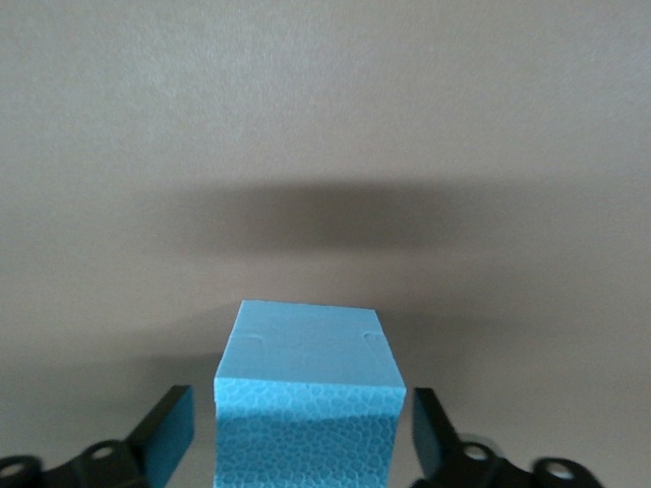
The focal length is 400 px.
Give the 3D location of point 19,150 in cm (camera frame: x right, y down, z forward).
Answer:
(-11.8, -3.7, 14.9)

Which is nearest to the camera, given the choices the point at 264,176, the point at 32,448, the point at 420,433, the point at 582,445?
the point at 420,433

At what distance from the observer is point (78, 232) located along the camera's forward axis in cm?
16.0

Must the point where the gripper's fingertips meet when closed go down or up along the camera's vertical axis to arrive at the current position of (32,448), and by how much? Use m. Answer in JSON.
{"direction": "down", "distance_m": 0.035}

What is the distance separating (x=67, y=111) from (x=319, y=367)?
13.3 cm

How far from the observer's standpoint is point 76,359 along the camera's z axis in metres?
0.177

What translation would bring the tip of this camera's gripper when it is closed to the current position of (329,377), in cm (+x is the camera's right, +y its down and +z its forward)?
(1.0, -2.1, -3.7)

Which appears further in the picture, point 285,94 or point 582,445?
point 582,445

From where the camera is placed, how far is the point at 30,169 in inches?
5.97

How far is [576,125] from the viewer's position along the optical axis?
164 millimetres

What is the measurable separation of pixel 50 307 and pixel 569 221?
0.760 feet

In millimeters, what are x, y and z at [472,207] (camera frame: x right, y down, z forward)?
(62, -18, 171)

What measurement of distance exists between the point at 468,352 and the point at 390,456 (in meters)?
0.079

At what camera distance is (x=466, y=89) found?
0.156 metres

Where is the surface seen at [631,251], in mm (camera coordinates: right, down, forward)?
(142, 2, 183)

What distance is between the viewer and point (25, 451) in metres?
0.190

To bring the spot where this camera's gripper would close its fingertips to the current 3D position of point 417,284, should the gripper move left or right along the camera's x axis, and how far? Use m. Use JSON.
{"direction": "right", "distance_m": 0.051}

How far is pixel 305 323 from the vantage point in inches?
6.36

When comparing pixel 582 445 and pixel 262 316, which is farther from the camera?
pixel 582 445

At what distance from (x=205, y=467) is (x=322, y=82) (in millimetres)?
192

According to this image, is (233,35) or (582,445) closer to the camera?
(233,35)

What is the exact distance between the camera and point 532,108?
161 millimetres

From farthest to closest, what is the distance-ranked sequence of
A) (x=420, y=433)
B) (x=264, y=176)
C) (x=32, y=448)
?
(x=32, y=448) → (x=264, y=176) → (x=420, y=433)

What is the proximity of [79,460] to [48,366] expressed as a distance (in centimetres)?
9.5

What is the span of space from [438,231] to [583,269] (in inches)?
2.94

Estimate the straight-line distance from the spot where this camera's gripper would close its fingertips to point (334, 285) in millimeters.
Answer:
49

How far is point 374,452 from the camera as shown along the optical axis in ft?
0.431
